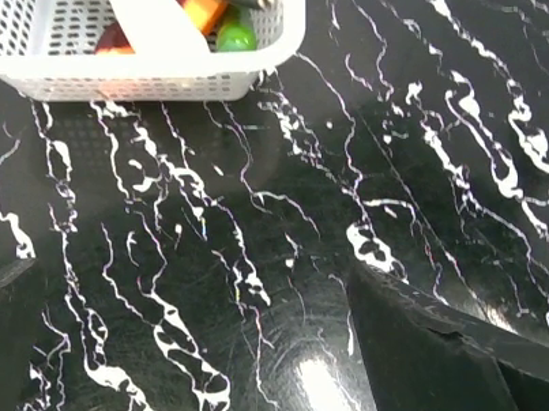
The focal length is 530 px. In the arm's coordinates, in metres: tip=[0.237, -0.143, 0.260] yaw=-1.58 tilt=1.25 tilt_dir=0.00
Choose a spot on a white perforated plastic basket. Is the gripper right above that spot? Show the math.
White perforated plastic basket: pixel (30, 30)
Spot straight below the gripper: (214, 365)
Error right in the picture: about -0.166 m
Error up in the picture: about 0.288 m
Picture right, in the arm's axes = (cos(yaw), sin(yaw)) = (cos(-1.58), sin(-1.58)) = (-0.009, -1.000)
Picture up, in the arm's axes = (-sin(yaw), cos(yaw)) = (1.000, -0.009)
Move = error right * picture right + error up * picture up = -0.166 * (-0.009, -1.000) + 0.288 * (1.000, -0.009) = (0.289, 0.163) m
New position = tip + move = (0.237, -0.143) + (0.289, 0.163) = (0.526, 0.020) m
Length of the move = sqrt(0.289^2 + 0.163^2) = 0.332 m
Lined up (within 0.02 m)? 0.332 >= 0.02, so no
